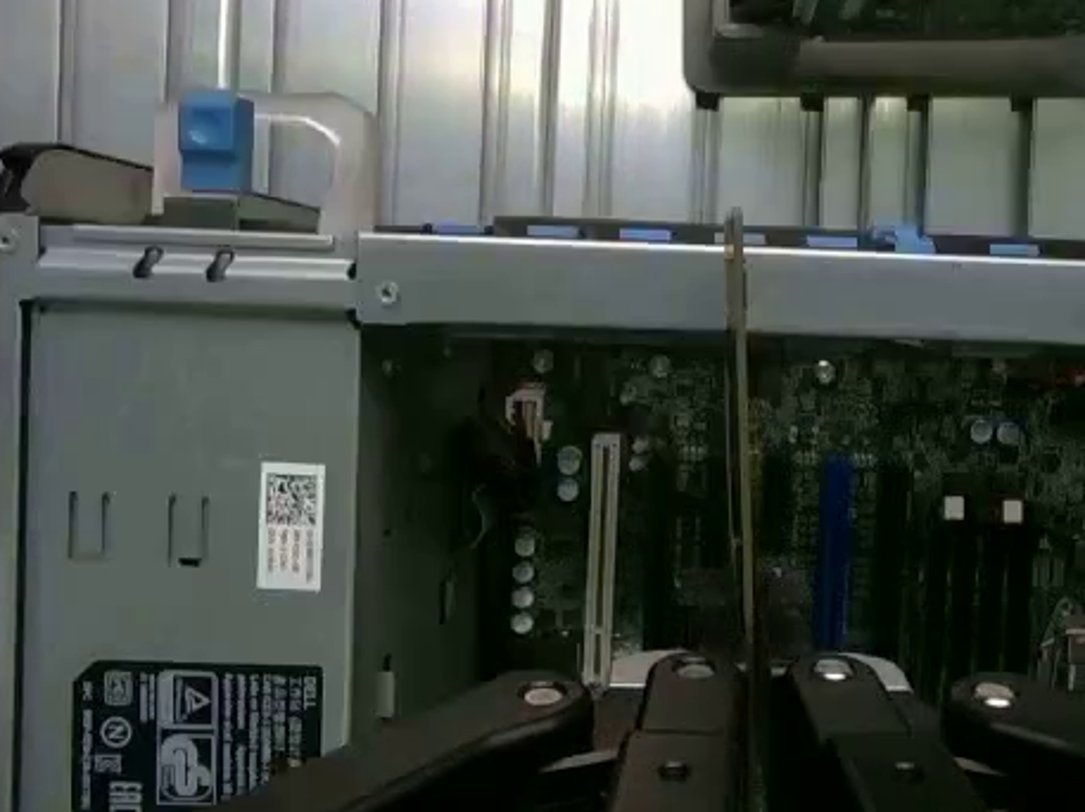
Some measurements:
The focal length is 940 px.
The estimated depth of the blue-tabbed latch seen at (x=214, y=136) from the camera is 19 cm.
